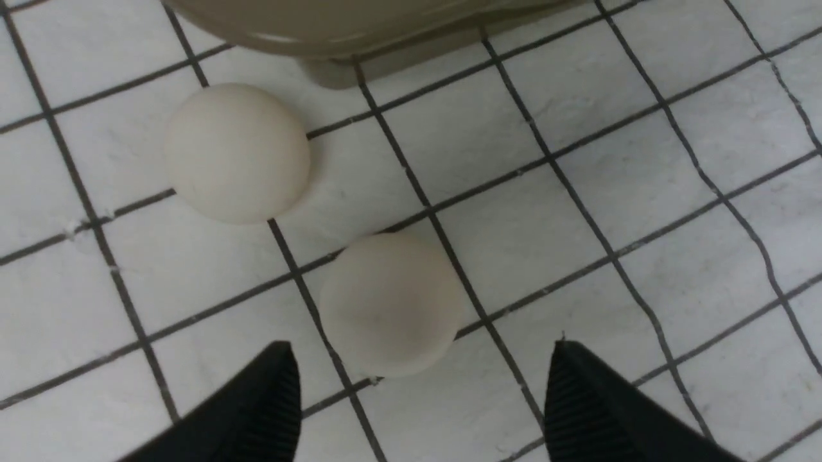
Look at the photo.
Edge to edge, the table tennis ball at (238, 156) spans 0.041 meters.
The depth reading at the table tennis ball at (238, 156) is 0.161 meters.
